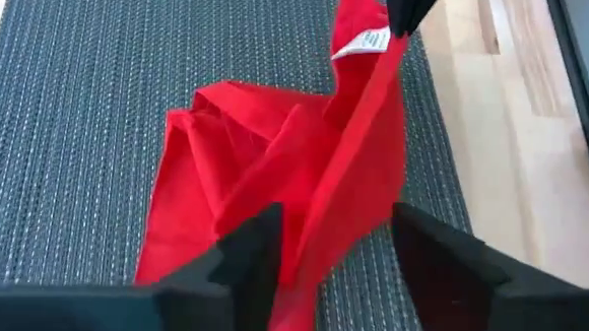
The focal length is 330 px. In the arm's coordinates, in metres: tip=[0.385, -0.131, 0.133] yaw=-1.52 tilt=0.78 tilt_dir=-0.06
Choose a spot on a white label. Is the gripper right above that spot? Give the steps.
White label: pixel (370, 41)
Going straight down, the gripper lands at: (304, 263)
Error right in the picture ≈ 0.036 m
Error up in the picture ≈ 0.131 m
Picture right, in the arm's axes = (cos(yaw), sin(yaw)) = (cos(-1.52), sin(-1.52)) = (0.051, -0.999)
Picture up, in the arm's axes = (-sin(yaw), cos(yaw)) = (0.999, 0.051)
Move = error right × picture right + error up × picture up = 0.036 × (0.051, -0.999) + 0.131 × (0.999, 0.051) = (0.133, -0.029) m
Target = tip + move = (0.385, -0.131) + (0.133, -0.029) = (0.518, -0.160) m
Length of the move = √(0.133² + (-0.029)²) = 0.136 m
Lined up (within 0.02 m)? 0.136 ≥ 0.02, so no
